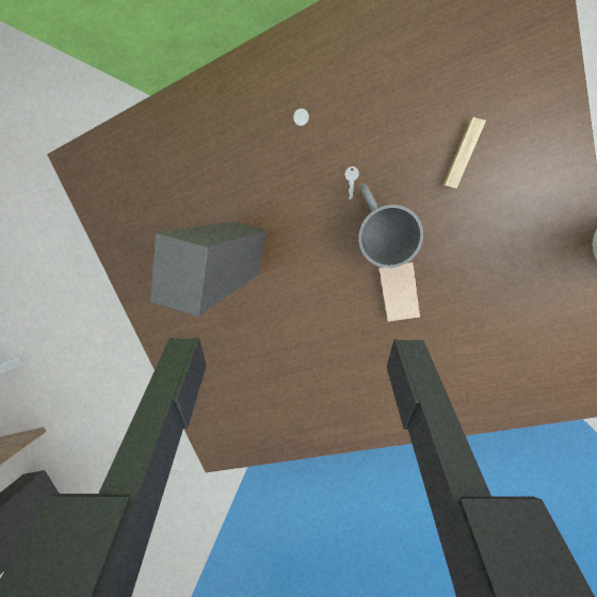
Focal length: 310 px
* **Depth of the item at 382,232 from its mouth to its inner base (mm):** 64
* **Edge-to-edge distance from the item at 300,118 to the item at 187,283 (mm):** 151
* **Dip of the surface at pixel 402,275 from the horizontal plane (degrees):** 0
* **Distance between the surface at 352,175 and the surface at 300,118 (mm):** 104
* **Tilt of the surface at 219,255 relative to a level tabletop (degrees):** 90
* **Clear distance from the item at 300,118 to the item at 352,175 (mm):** 83
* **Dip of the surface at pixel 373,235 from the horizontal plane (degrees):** 0
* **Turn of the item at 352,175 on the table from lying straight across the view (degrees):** 82
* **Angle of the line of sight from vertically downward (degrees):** 20
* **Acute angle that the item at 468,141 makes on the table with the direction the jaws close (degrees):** 75
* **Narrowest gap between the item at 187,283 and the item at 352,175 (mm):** 132
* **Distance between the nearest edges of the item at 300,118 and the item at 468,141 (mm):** 200
